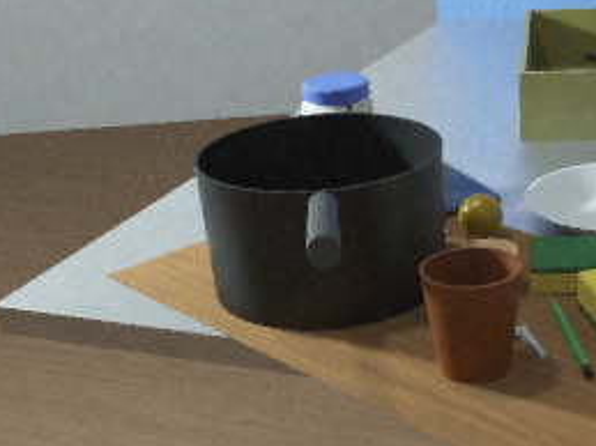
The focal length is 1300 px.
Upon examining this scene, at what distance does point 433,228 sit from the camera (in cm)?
103.4

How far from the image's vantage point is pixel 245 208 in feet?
3.267

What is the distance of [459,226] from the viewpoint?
1.189 meters

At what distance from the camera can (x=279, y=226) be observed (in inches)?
38.85

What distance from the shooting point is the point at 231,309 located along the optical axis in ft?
3.468

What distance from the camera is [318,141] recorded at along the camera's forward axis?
116.2 centimetres

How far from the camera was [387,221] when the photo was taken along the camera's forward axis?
0.992 m
